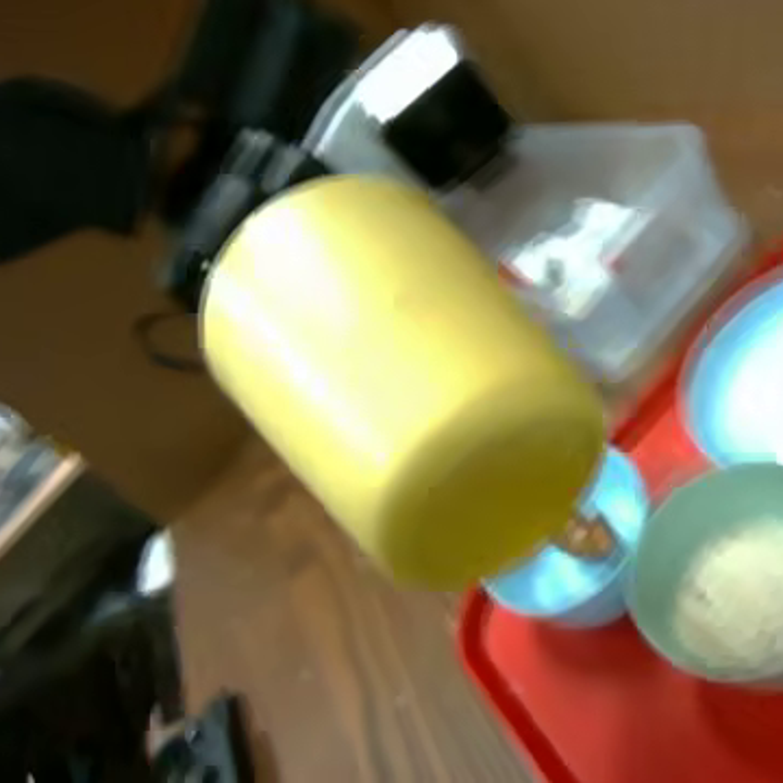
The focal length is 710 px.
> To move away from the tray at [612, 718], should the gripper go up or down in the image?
Up
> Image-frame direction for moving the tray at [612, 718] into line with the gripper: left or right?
Left
